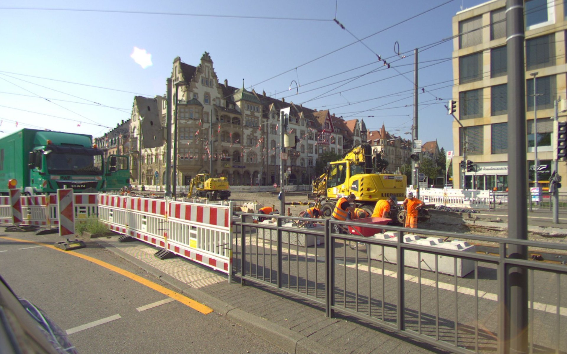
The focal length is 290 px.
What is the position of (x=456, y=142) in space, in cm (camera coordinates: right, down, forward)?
(1888, -343, 3142)

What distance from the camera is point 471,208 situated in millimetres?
15692

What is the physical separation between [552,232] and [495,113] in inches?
939

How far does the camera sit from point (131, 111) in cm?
7181

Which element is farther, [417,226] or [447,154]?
[447,154]

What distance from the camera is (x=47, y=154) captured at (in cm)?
1075

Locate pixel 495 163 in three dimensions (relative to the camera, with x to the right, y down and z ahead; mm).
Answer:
(21434, -1185, 29179)

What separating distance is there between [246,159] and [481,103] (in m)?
40.2

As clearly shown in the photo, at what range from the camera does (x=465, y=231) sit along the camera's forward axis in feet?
40.9

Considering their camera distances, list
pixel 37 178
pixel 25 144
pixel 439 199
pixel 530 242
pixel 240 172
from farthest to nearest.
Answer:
pixel 240 172, pixel 439 199, pixel 25 144, pixel 37 178, pixel 530 242

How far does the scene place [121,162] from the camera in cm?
7737

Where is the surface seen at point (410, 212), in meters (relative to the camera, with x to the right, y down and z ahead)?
(4.49, 1.21, 10.07)

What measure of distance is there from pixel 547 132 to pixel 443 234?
76.4ft

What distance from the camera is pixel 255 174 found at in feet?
208

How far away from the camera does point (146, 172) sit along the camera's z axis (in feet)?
214

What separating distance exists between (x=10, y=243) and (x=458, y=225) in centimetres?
1555

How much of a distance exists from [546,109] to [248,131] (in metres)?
45.3

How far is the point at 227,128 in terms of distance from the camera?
56372 millimetres

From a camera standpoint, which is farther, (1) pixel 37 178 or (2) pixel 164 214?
(1) pixel 37 178

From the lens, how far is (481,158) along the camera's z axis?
29730mm

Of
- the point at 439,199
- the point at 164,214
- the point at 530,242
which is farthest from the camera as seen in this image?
the point at 439,199

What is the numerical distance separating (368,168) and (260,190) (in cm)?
3875

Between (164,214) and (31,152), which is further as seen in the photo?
(31,152)
